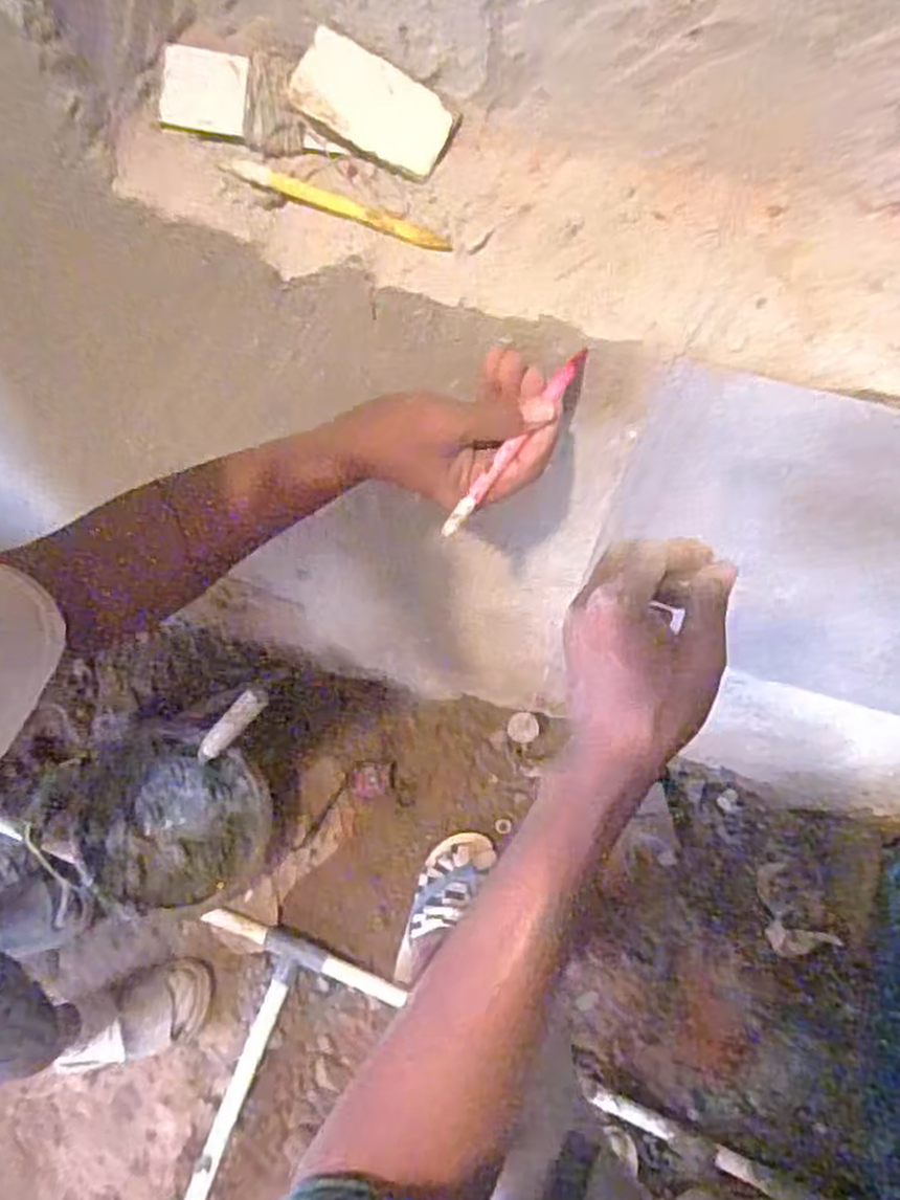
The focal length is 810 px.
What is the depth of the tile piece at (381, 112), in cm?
47.7
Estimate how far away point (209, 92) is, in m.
0.470
